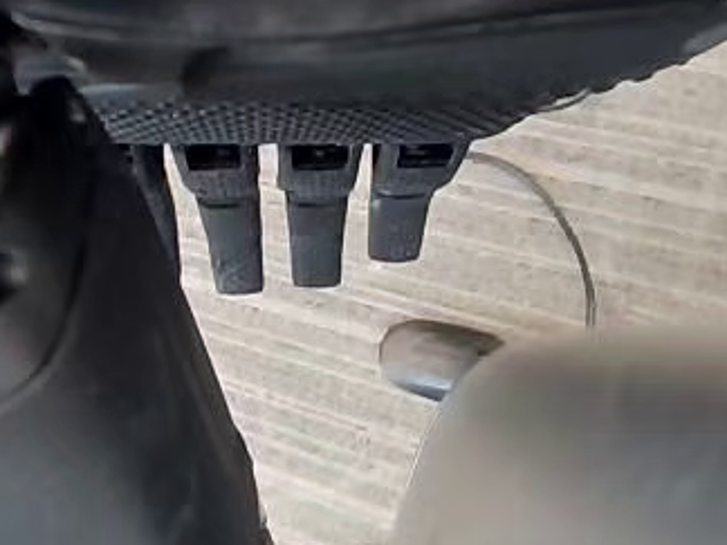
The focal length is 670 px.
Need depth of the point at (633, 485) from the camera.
9.8 centimetres

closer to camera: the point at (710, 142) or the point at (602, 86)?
The point at (602, 86)

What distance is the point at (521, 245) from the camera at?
62.2 centimetres

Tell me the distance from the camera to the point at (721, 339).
12.3 centimetres

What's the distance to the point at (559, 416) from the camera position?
11.0 centimetres

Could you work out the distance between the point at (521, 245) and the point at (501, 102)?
55.9 centimetres

